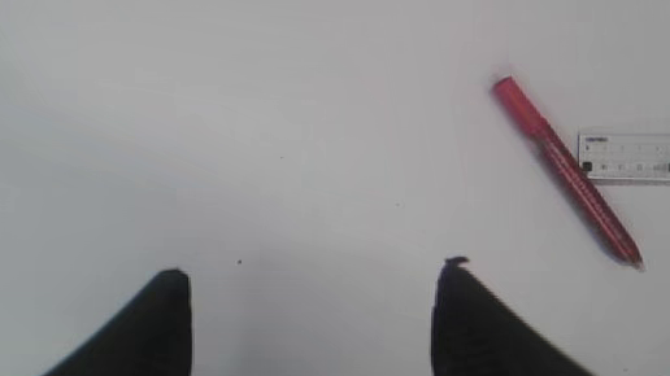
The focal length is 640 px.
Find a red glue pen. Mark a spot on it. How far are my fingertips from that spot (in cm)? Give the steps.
Where the fingertips would meet: pixel (313, 314), depth ≈ 12.0 cm
Red glue pen: pixel (568, 171), depth ≈ 34.3 cm
Ahead = object depth - fingertip depth = 34.3 - 12.0 = 22.3 cm
Right of the fingertips ≈ 14.0 cm
Down from the fingertips ≈ -1.8 cm
Straight-line distance = sqrt(ahead^2 + right^2 + down^2) = sqrt(22.3^2 + 14.0^2 + (-1.8)^2) = 26.4 cm
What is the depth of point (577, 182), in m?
0.344
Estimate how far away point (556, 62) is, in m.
0.351
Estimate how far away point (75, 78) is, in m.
0.304
